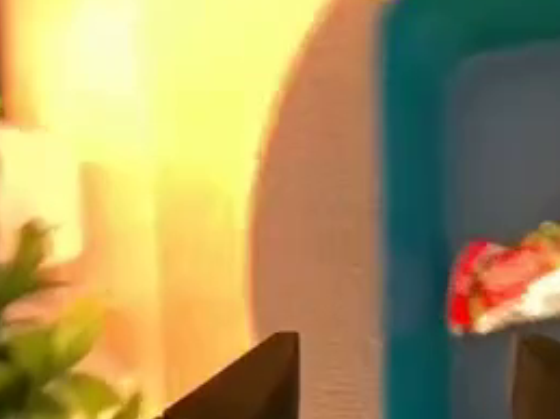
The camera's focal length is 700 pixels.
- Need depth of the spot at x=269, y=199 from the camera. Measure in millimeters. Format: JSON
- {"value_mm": 328}
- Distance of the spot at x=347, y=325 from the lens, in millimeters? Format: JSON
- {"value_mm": 303}
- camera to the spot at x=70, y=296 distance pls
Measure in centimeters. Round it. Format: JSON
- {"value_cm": 37}
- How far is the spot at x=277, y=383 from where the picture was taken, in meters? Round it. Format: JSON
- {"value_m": 0.09}
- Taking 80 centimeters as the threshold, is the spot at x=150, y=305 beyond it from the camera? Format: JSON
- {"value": false}
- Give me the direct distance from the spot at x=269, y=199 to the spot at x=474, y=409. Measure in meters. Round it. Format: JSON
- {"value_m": 0.13}
